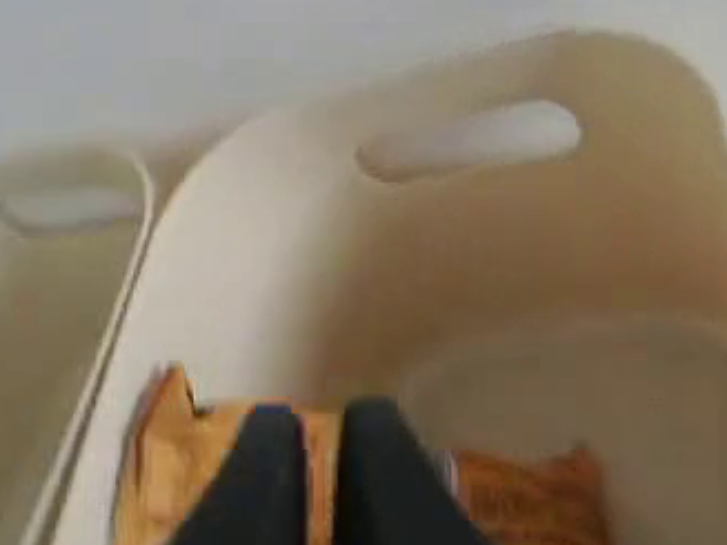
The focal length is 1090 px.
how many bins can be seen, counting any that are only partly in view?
two bins

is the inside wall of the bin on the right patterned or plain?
it's plain and smooth-looking, with no printed pattern.

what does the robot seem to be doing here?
it seems to be picking up or dropping off an orange packet in a bin.

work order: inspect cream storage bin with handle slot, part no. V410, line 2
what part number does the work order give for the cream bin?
V410

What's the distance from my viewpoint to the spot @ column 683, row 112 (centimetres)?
28.3

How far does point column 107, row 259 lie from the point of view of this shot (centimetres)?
46.1

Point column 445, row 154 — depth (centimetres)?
37.3

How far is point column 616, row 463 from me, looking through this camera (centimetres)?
38.9

